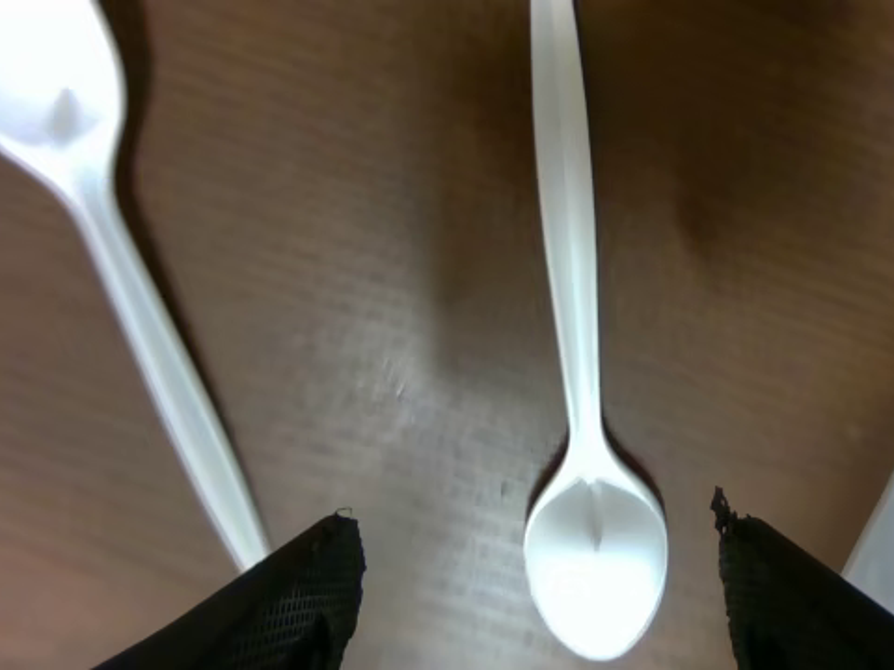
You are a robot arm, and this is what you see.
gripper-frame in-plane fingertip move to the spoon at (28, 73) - left 10.1 centimeters; up 6.7 centimeters
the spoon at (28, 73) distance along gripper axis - 6.0 centimeters
